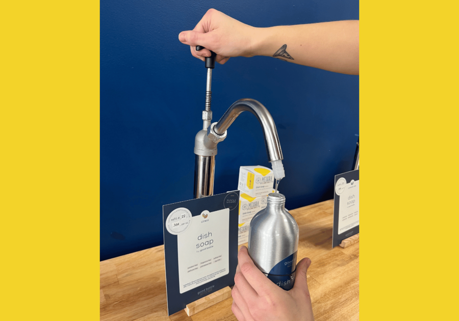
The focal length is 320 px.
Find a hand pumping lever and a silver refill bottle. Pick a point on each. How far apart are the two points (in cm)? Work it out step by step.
Hand pumping lever: at (208, 87), depth ~ 64.5 cm
Silver refill bottle: at (274, 242), depth ~ 48.0 cm
Difference across the image ~ 28.8 cm
Depth difference = 64.5 - 48.0 = 16.5 cm
Distance = sqrt(difference across the image**2 + depth difference**2) = sqrt(28.8**2 + 16.5**2) = 33.2 cm
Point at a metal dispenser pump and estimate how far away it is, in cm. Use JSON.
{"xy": [220, 134], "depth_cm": 62.5}
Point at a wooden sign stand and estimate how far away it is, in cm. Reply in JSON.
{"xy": [208, 301], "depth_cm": 64.6}
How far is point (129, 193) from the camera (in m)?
0.835
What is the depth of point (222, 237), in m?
0.662
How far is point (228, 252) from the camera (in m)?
0.678
